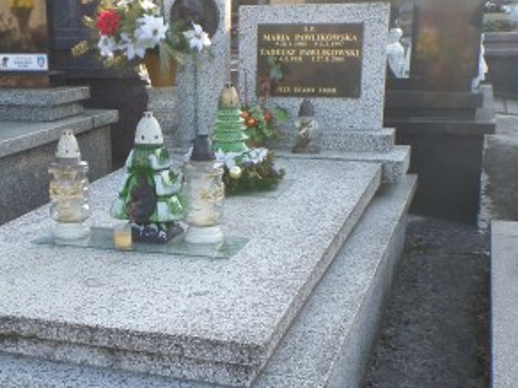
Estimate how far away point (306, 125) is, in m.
2.92
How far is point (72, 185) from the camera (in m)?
2.02
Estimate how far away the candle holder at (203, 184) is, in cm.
198.2
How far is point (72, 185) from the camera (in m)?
2.02
